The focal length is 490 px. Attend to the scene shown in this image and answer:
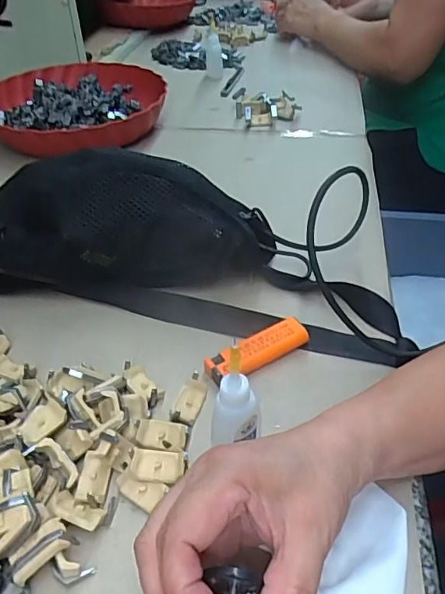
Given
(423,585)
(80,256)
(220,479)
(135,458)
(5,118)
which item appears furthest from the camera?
(5,118)

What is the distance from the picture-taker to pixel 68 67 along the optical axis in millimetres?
766

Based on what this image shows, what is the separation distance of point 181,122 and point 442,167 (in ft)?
1.498

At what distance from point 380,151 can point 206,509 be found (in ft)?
2.652

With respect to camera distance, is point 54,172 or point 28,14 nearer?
point 54,172

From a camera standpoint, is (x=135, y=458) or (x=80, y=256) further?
(x=80, y=256)

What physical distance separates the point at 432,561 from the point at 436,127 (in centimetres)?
74.5

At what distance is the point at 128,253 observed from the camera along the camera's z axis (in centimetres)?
39.4

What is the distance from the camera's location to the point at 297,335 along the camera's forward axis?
372 mm

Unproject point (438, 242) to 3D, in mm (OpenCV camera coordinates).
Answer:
(343, -87, 792)

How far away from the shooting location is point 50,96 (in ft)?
2.184

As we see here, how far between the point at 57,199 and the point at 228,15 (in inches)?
35.81

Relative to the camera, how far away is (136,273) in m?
0.401

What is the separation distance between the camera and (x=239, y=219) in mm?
413

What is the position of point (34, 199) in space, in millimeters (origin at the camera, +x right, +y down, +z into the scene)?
(-148, -76, 391)

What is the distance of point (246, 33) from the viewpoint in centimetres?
103.3

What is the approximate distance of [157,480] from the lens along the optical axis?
0.948ft

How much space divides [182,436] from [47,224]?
0.636 feet

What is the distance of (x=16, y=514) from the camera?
0.257 meters

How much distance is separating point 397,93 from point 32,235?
65.9 cm

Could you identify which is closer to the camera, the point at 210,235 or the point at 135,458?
the point at 135,458

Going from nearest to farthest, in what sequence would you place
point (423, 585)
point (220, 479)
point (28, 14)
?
point (220, 479)
point (423, 585)
point (28, 14)

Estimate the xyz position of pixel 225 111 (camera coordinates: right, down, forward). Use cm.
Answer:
(0.4, -27.3, 73.7)
